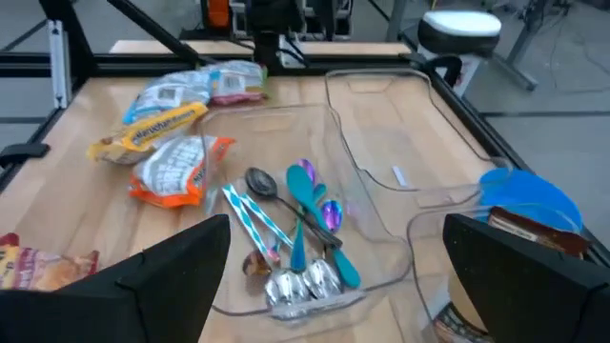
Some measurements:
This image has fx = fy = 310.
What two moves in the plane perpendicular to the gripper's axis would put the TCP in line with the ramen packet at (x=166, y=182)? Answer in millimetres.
Move the gripper 181 millimetres left and 86 millimetres down.
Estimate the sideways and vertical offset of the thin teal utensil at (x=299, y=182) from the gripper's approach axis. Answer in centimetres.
It's 2.0 centimetres left and 10.1 centimetres down.
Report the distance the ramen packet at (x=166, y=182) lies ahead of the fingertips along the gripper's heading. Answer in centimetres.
That'd be 25.4 centimetres.
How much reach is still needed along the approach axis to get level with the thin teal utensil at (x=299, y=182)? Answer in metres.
I'd say 0.292 metres.
